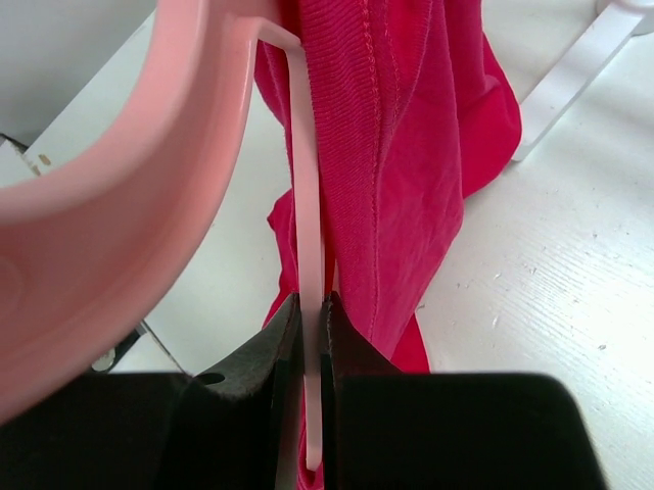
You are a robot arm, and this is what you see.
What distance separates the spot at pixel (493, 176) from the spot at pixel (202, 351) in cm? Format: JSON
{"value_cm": 29.6}
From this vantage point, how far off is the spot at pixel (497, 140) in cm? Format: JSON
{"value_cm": 31.0}
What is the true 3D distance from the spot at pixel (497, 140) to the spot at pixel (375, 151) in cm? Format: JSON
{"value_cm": 22.8}
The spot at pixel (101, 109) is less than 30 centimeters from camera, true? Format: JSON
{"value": false}
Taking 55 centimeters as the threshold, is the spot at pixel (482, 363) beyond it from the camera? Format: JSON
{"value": false}
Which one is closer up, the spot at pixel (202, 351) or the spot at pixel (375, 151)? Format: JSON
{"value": "spot at pixel (375, 151)"}
